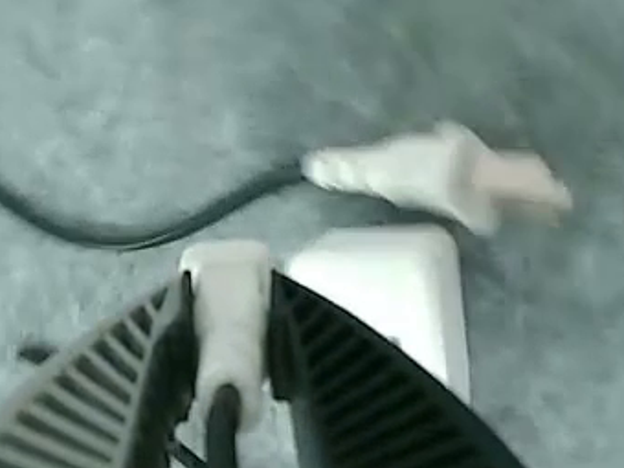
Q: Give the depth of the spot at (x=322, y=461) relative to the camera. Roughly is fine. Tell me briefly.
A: In camera coordinates, the spot at (x=322, y=461) has a depth of 9 cm.
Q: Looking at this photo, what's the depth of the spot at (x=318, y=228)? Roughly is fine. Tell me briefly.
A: The estimated depth of the spot at (x=318, y=228) from the camera is 19 cm.
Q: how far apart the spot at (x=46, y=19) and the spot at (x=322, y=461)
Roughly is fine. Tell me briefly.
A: The distance separating the spot at (x=46, y=19) and the spot at (x=322, y=461) is roughly 16 cm.
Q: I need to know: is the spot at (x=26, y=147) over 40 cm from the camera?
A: No
